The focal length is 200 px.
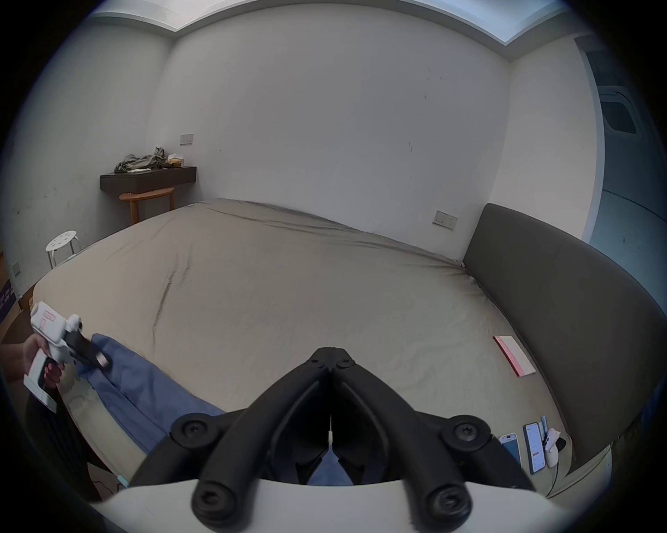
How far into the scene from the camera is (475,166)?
1.012 meters

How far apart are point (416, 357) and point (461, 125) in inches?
56.01

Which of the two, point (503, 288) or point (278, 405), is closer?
point (278, 405)

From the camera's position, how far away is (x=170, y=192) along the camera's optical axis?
982mm

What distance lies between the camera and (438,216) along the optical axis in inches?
47.77

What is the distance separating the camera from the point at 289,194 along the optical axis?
4.276 feet

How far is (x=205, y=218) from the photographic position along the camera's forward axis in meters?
0.941

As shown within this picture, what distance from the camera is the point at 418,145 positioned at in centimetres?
103.9

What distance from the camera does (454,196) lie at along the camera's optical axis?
44.76 inches

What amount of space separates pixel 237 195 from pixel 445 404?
5.500 feet

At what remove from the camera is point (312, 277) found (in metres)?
0.682

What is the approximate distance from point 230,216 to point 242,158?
545mm

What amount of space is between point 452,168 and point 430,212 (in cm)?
35.4

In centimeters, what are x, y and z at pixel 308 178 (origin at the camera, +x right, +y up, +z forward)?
(-17.1, 59.9, 123.8)

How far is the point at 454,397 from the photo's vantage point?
348 millimetres

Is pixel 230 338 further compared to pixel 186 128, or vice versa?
pixel 186 128

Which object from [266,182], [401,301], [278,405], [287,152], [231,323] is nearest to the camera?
[278,405]

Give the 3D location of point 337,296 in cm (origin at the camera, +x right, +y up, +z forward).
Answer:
(1.1, -9.4, 61.9)

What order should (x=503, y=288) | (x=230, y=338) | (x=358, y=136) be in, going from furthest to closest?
1. (x=358, y=136)
2. (x=503, y=288)
3. (x=230, y=338)

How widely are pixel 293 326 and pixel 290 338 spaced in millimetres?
39

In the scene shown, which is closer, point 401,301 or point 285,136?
point 401,301

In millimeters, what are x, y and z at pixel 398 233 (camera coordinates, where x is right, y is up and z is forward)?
(454, 236, 1311)

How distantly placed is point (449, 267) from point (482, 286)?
251 mm
